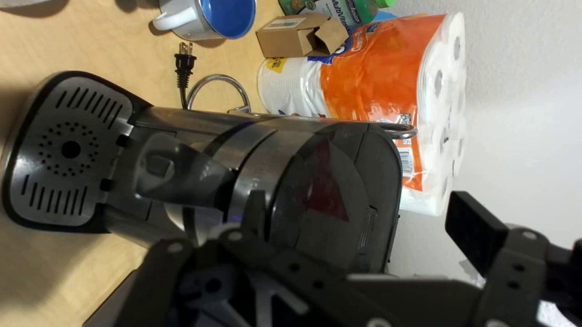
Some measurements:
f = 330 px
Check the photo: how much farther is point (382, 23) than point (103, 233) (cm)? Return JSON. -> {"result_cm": 15}
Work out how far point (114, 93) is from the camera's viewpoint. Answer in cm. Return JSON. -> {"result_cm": 38}
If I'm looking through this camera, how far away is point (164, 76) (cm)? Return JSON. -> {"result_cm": 45}
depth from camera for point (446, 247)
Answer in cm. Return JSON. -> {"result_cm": 101}
